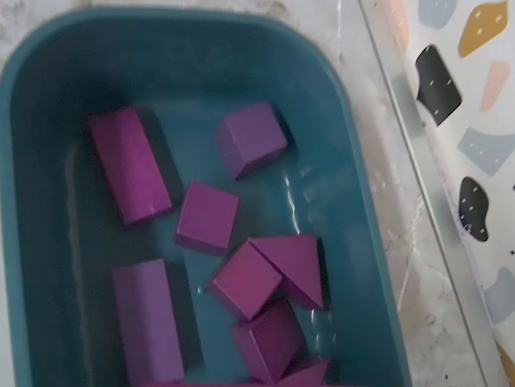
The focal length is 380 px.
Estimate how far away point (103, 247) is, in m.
0.211
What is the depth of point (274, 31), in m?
0.197
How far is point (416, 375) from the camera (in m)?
0.261
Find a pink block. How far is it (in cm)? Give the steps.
Pixel: (118, 135)
Edges: (109, 113), (149, 218)
Size in pixels = √((149 - 109)² + (218 - 113)²) = 112 px
Real size ≈ 5.9 cm
Distance from the camera = focal length · real size / size in pixels = 380 · 5.9 / 112 = 20.0 cm
